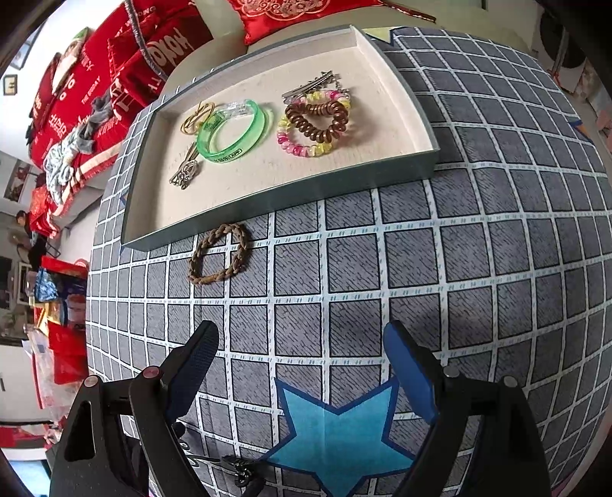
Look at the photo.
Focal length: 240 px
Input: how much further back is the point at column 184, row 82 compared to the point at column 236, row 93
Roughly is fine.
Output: 17 cm
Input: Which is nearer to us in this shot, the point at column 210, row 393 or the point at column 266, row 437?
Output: the point at column 266, row 437
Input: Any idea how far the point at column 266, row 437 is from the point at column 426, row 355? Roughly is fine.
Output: 15 cm
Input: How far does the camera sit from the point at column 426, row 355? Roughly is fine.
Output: 8 cm
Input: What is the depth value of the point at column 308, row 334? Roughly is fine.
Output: 15 cm
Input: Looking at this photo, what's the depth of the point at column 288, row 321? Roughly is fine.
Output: 16 cm
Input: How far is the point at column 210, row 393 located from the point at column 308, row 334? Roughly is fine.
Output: 11 cm
